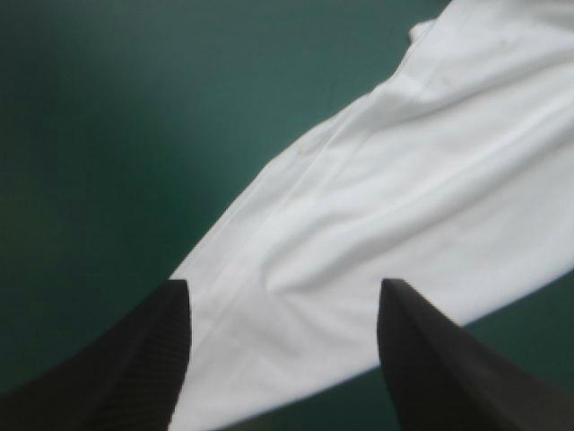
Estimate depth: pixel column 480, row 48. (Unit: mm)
About 324 millimetres.
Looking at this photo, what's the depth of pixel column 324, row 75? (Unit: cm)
About 33.9 centimetres.
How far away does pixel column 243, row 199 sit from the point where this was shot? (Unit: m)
About 0.338 metres.
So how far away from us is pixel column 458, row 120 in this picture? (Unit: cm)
About 32.3 centimetres.
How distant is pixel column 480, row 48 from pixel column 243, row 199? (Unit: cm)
About 20.5 centimetres.
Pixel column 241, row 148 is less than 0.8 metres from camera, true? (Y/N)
Y.
